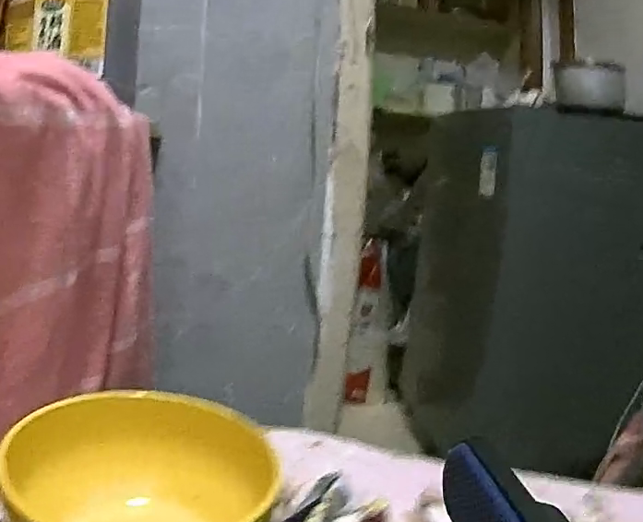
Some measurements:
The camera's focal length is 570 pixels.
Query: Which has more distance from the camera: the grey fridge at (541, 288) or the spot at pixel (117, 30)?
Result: grey fridge at (541, 288)
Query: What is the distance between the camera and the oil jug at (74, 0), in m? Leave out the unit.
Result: 0.457
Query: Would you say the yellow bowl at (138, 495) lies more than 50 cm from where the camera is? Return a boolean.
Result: False
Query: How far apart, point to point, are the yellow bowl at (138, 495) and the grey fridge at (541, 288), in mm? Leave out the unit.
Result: 970
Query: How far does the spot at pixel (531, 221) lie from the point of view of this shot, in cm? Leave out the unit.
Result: 105.7
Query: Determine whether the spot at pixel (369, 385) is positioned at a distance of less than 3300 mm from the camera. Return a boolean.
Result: True
